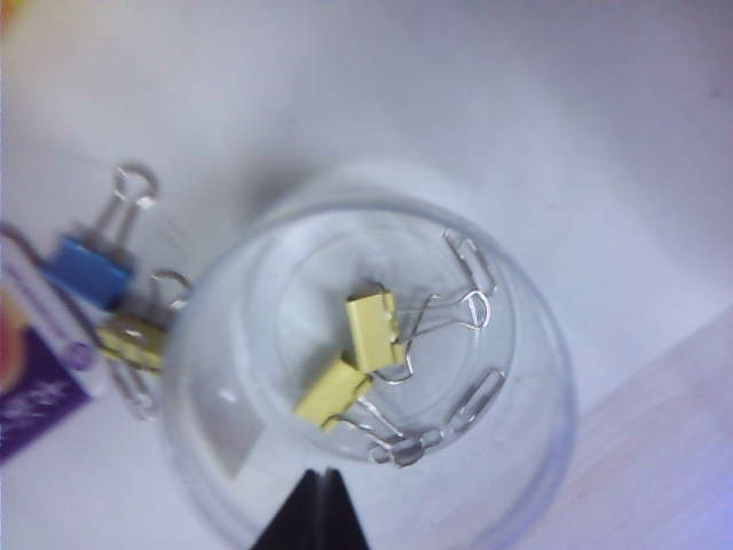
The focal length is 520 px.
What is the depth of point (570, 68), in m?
0.165
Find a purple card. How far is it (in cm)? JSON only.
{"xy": [33, 378], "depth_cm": 19.0}
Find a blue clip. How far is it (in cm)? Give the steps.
Pixel: (95, 265)
Opposite edges: (74, 293), (152, 178)
Size in the image = sqrt((152 - 74)^2 + (293 - 178)^2) = 139 px
Real size ≈ 4.8 cm
Distance from the camera = focal length * real size / size in the image = 520 * 4.8 / 139 = 18.0 cm
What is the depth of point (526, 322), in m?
0.182
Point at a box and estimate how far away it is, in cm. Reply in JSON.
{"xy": [378, 378], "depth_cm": 18.8}
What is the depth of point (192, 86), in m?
0.172
